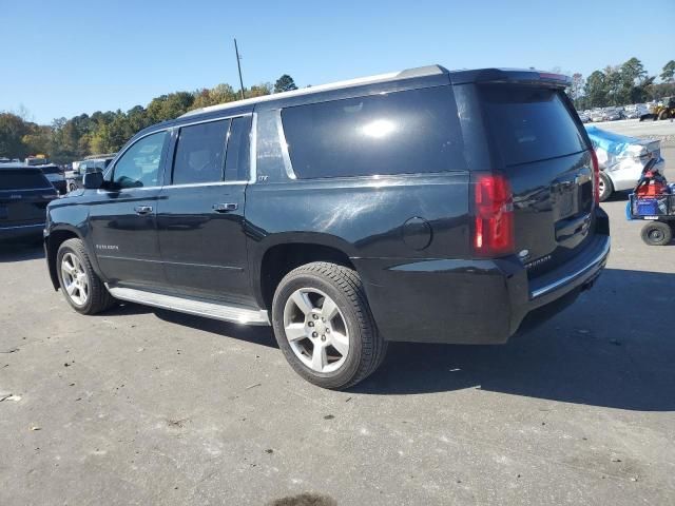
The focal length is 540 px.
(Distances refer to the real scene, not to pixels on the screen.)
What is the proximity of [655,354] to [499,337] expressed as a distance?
1564mm

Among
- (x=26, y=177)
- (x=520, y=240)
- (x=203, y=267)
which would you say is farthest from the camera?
(x=26, y=177)

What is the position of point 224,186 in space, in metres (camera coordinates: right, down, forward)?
(-0.86, -0.51, 4.10)

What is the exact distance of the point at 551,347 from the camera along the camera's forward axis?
161 inches

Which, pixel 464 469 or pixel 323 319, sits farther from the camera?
pixel 323 319

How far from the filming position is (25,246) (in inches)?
469

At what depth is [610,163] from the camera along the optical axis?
1056 centimetres

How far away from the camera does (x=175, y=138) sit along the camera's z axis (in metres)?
4.66

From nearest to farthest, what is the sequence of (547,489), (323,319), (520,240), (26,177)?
1. (547,489)
2. (520,240)
3. (323,319)
4. (26,177)

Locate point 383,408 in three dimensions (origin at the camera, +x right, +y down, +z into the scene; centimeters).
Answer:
(29, 97, 340)

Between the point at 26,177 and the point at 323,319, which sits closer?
the point at 323,319

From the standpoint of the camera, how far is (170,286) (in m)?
4.78

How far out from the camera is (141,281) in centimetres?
508

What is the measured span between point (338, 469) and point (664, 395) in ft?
6.64

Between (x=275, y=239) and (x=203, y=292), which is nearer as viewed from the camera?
(x=275, y=239)

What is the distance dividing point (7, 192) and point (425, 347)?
9.11m

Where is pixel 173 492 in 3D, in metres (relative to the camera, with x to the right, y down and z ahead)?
(-0.82, 1.20, 2.73)

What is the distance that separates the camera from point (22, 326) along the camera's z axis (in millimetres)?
5777

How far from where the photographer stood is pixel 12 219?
1007 centimetres

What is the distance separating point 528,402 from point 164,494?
216 cm

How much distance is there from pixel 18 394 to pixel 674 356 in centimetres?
473

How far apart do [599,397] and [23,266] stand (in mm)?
9324

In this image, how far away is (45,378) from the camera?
430cm
